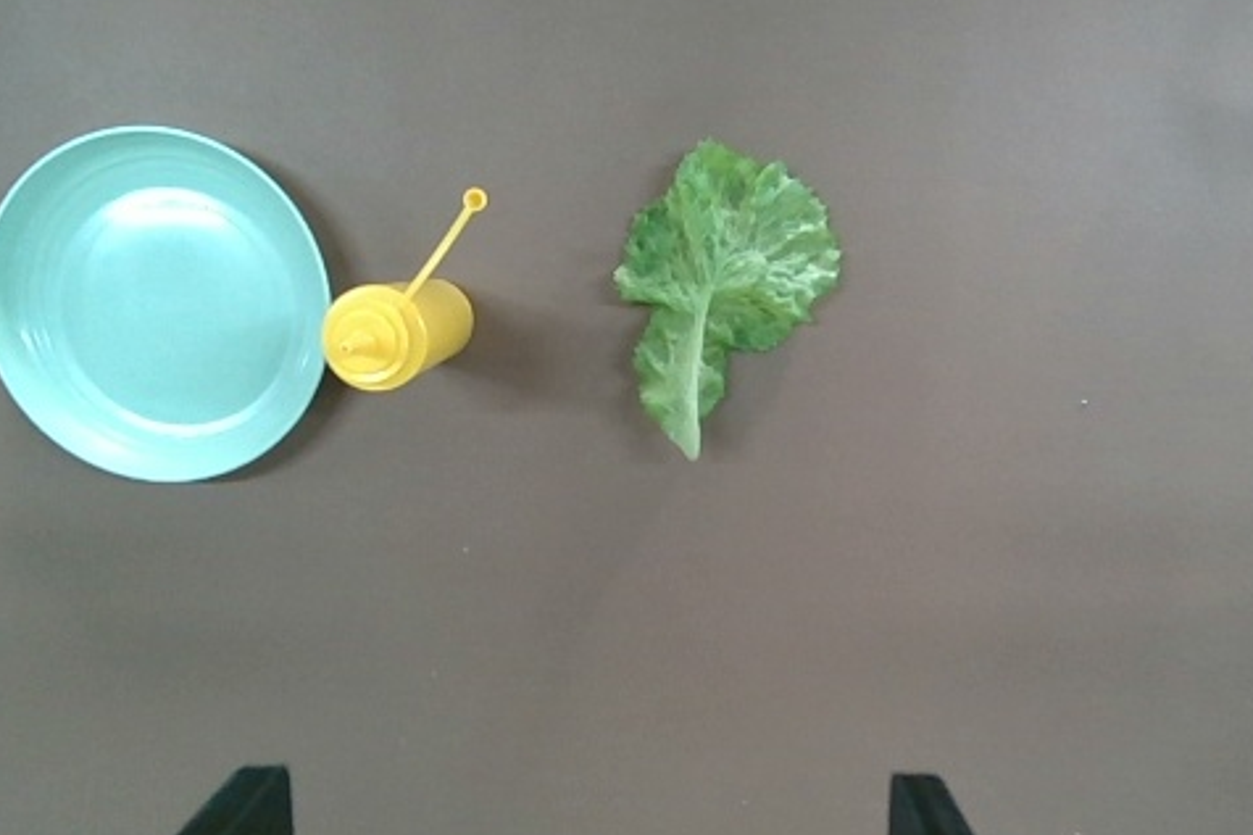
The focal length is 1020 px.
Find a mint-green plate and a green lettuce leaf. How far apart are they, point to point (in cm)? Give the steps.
Mint-green plate: pixel (148, 277), depth ~ 58.6 cm
Green lettuce leaf: pixel (733, 256), depth ~ 57.4 cm
Gap in the image plane ~ 33.7 cm
Depth gap = 58.6 - 57.4 = 1.2 cm
Distance = sqrt(gap in the image plane**2 + depth gap**2) = sqrt(33.7**2 + 1.2**2) = 33.7 cm
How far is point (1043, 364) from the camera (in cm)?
60.2
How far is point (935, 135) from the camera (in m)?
0.58
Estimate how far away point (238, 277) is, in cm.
58.6
